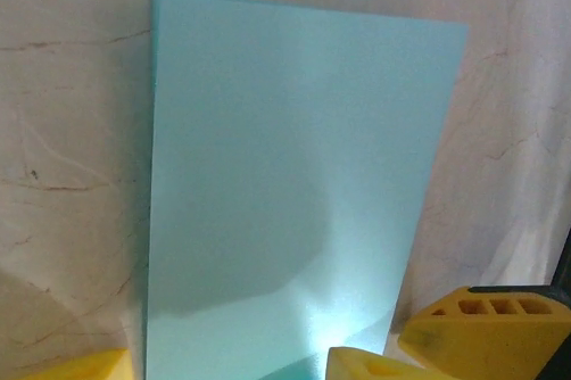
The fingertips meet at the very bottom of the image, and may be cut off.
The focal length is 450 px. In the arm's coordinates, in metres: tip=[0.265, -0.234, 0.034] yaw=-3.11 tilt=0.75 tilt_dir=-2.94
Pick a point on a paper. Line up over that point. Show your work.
Paper: at (298, 116)
Spot straight below the gripper: (190, 343)
Gap right in the picture ≈ 0.026 m
Gap up in the picture ≈ 0.049 m
Picture right, in the arm's axes = (cos(yaw), sin(yaw)) = (cos(-3.11), sin(-3.11)) = (-1.000, -0.032)
Picture up, in the arm's axes = (-sin(yaw), cos(yaw)) = (0.032, -1.000)
Move = gap right × picture right + gap up × picture up = 0.026 × (-1.000, -0.032) + 0.049 × (0.032, -1.000) = (-0.024, -0.050) m
Goal = tip + move = (0.265, -0.234) + (-0.024, -0.050) = (0.241, -0.284) m
Distance to move = √((-0.024)² + (-0.050)²) = 0.055 m
Already lined up (within 0.02 m)? 0.055 ≥ 0.02, so no
